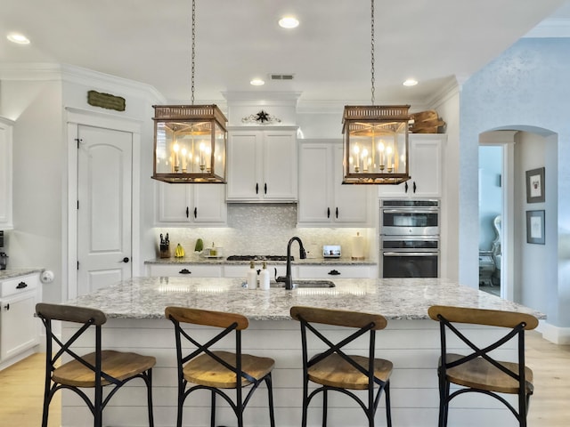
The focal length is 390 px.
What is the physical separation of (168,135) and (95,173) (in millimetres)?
2261

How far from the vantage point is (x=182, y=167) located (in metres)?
2.48

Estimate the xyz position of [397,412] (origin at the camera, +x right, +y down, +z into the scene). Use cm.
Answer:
(69, 122, 240)

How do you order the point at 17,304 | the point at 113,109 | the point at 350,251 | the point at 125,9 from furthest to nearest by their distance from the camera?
1. the point at 350,251
2. the point at 113,109
3. the point at 17,304
4. the point at 125,9

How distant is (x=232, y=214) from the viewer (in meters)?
5.29

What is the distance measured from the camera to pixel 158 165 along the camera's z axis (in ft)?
8.27

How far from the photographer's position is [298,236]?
5223mm

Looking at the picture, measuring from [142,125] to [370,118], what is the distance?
10.3 feet

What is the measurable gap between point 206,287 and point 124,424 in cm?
98

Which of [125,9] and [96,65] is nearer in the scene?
[125,9]

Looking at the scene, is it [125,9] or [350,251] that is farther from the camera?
[350,251]

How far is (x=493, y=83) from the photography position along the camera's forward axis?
4375 mm

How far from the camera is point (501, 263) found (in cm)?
562

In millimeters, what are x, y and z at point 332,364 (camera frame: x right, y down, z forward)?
(254, 803, 2084)

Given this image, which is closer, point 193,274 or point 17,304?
point 17,304

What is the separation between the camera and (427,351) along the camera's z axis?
7.79ft

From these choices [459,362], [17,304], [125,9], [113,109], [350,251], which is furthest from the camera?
[350,251]

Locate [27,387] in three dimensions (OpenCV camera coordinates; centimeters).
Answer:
(-213, 144, 324)

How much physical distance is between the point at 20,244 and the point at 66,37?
2146 mm

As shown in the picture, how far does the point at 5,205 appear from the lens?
396 centimetres

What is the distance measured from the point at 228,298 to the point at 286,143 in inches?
109

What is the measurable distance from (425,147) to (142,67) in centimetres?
324

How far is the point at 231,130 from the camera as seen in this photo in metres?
4.88
